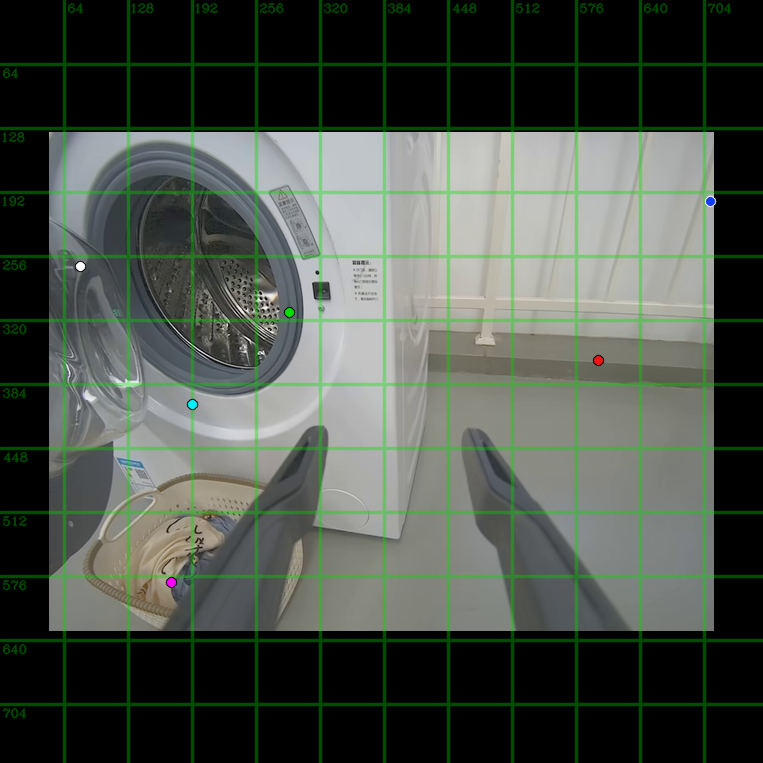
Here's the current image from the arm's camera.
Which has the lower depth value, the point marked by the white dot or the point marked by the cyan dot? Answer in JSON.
{"answer": "point marked by the white dot"}

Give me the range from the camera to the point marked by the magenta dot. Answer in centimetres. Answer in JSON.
{"answer_cm": 48.4}

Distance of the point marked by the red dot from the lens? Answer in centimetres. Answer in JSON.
{"answer_cm": 108.8}

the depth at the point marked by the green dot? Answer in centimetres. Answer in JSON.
{"answer_cm": 43.6}

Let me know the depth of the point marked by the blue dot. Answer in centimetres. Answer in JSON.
{"answer_cm": 91.8}

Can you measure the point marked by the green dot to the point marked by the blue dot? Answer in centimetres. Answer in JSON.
{"answer_cm": 123.4}

